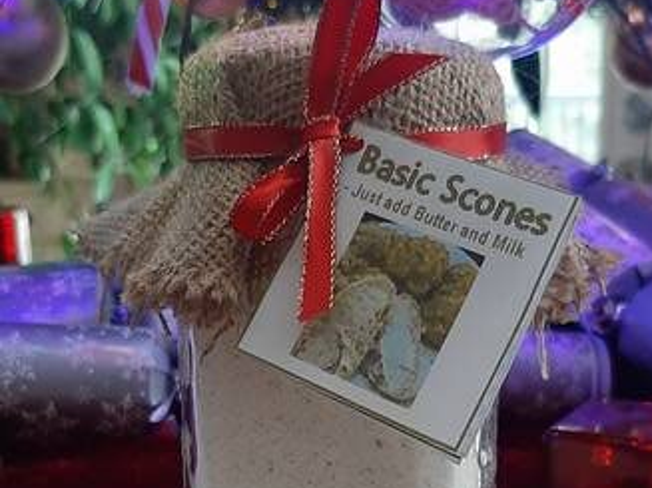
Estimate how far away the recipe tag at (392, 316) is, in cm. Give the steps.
Edge pixels: (498, 165), (372, 417)
True size: about 10.8 cm
Size in pixels = sqrt((498 - 372)^2 + (417 - 165)^2) = 282 px
Focal length: about 1100 px
Distance from the camera = focal length * true size / size in pixels = 1100 * 10.8 / 282 = 42.1 cm
